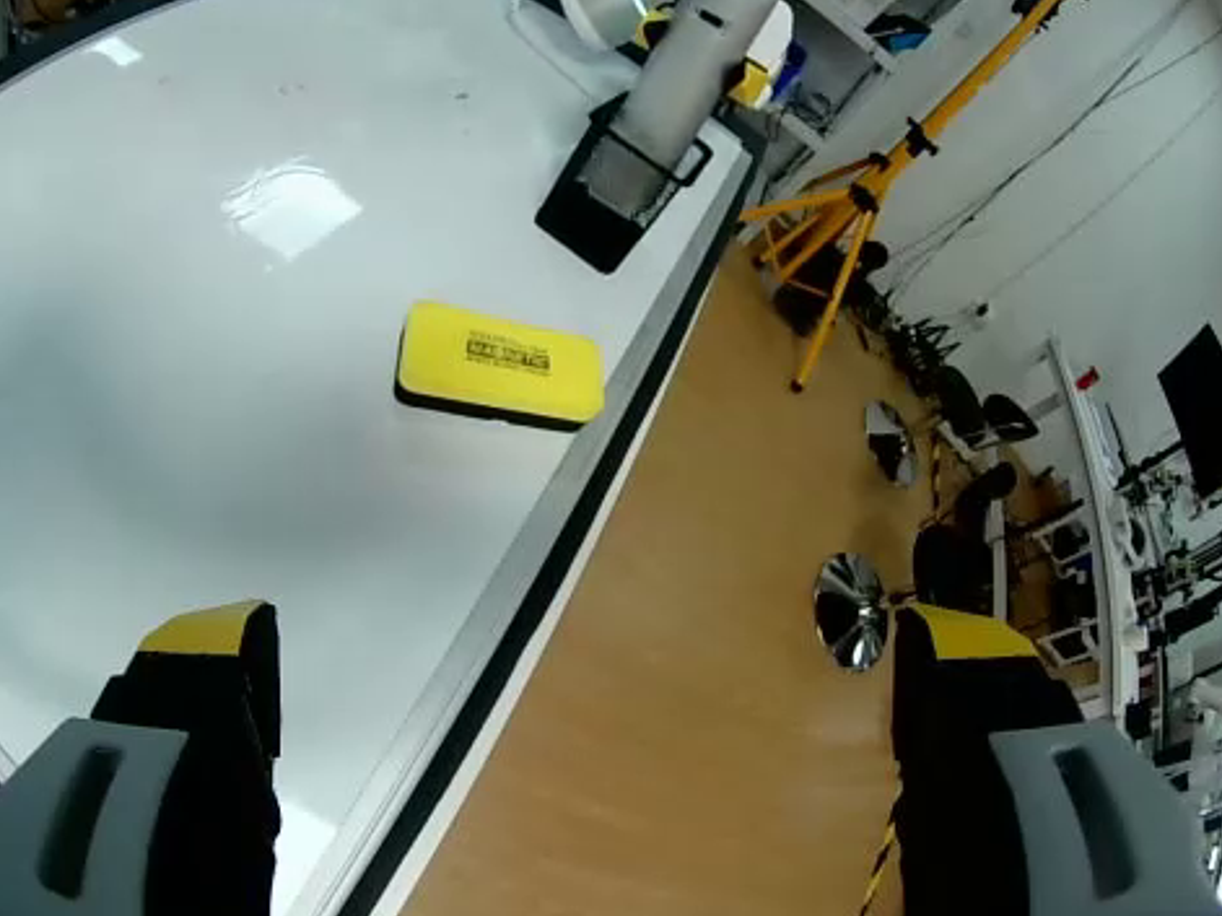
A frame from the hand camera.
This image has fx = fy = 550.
(1) real length of the yellow eraser? Tell me briefly.
Solution: About 10.8 centimetres, I think.
(2) Please tell me the depth of the yellow eraser as seen from the camera. Tell me briefly.
Solution: Roughly 27.2 centimetres from the viewpoint.
